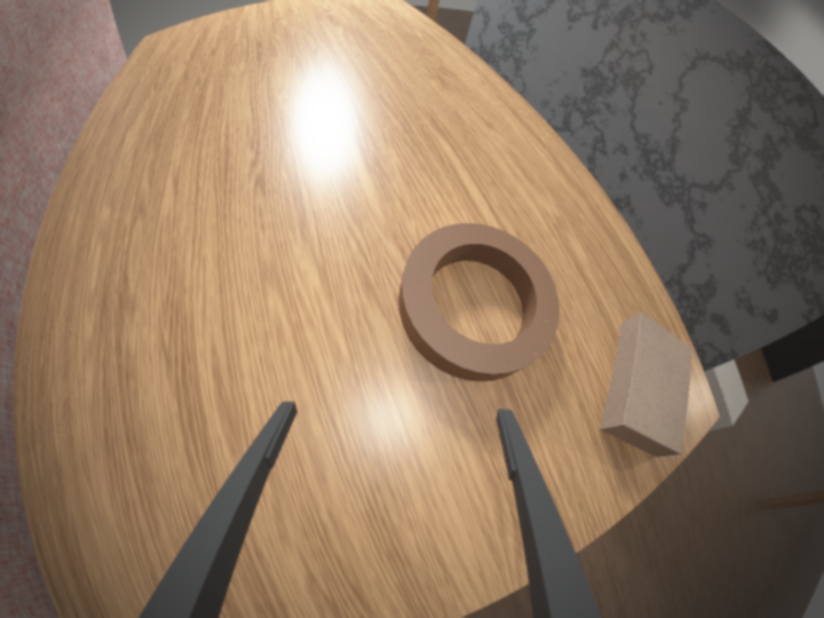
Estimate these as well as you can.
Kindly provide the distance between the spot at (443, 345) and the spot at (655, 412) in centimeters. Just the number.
17.3
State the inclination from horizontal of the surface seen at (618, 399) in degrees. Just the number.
90
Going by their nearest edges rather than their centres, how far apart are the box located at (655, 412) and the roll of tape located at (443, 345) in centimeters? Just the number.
7.2
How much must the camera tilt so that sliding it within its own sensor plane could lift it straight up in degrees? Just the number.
64
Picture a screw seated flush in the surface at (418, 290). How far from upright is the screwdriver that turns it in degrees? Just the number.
0
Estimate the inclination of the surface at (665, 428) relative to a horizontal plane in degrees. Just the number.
0
